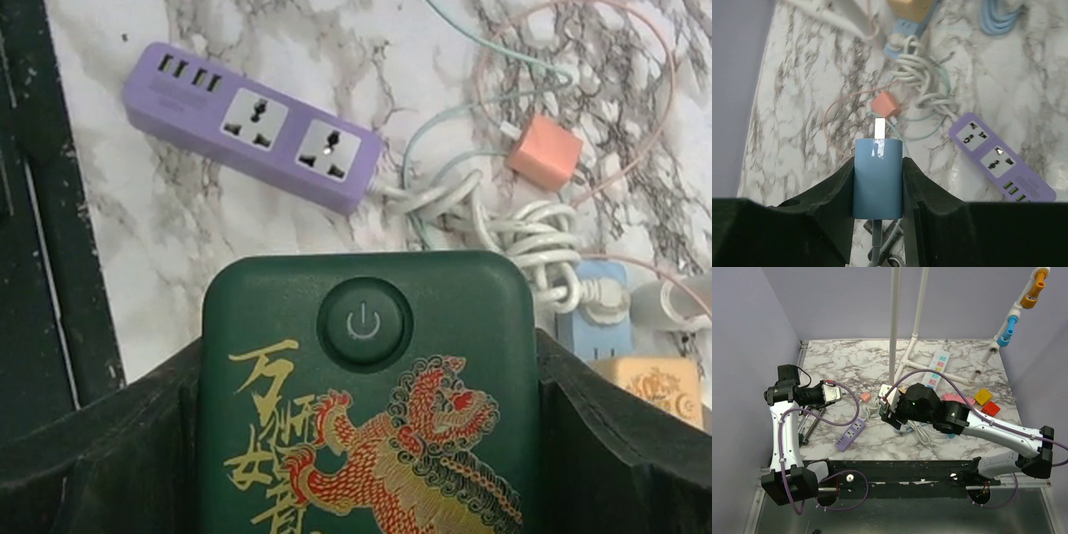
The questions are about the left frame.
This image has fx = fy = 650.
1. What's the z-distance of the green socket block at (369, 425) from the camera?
0.10 meters
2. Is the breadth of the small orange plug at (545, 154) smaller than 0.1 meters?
Yes
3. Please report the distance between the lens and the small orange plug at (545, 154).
0.45 meters
